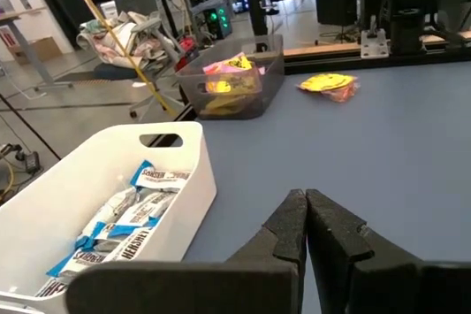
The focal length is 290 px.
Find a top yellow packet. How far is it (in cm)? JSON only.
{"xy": [322, 82], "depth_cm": 49.6}
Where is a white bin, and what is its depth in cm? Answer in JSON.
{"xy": [41, 220], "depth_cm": 26.0}
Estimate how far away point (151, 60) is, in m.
2.147
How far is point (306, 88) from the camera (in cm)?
49.1
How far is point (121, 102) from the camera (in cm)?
302.7
